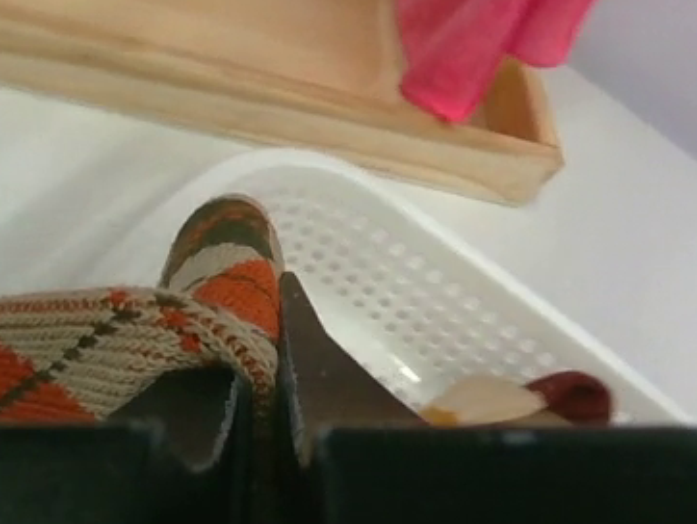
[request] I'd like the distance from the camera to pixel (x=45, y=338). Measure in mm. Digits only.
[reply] 99
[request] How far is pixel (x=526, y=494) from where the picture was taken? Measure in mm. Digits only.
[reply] 34
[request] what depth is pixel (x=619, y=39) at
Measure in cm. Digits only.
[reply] 66.5
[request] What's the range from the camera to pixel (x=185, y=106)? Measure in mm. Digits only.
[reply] 436
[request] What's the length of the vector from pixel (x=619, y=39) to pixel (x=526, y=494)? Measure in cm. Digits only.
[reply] 70.1
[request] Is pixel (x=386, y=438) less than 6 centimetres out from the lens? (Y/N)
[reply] Y.
